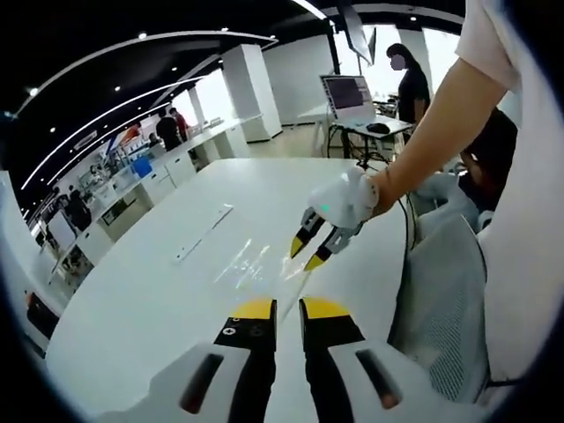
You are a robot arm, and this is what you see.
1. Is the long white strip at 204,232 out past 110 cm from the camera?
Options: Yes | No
No
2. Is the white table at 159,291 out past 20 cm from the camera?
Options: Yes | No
Yes
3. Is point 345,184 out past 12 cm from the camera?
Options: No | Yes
Yes
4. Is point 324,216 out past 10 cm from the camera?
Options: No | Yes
Yes
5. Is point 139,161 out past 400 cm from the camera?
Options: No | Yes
No
